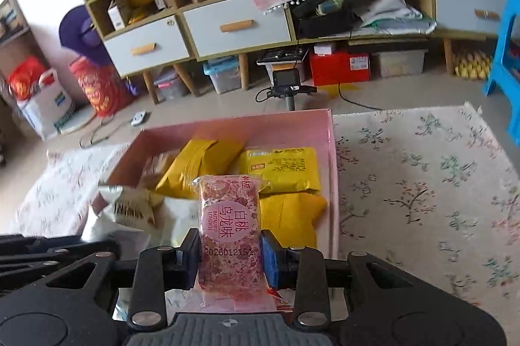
If this picture were projected onto a screen, which side would the box at x=341, y=67 be on for the audience in front: left or right? right
To drag the box at x=341, y=67 away from the centre of the photo, which way should it be pulled, right or left? right
If the pink snack packet at x=229, y=226 were picked up and set down right beside the yellow packet at x=288, y=169, would it have moved mostly toward the camera or away from the camera? away from the camera
